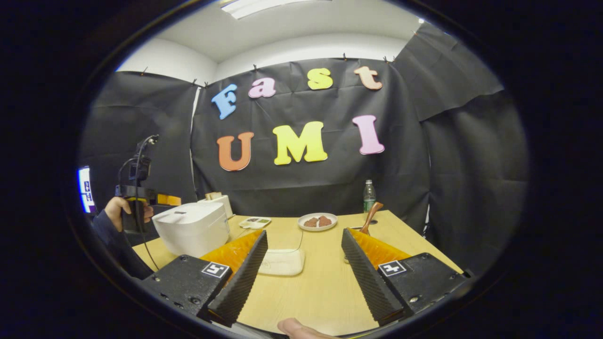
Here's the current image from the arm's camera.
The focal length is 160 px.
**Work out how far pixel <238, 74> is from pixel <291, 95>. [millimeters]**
About 629mm apart.

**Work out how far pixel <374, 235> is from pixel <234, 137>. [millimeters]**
About 1102mm apart.

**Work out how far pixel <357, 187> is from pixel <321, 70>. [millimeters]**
About 1072mm apart.

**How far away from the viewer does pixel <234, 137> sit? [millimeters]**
I'd estimate 1008mm.

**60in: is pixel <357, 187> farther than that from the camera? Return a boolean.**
false

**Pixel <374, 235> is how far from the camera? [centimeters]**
I'd estimate 49.3cm.

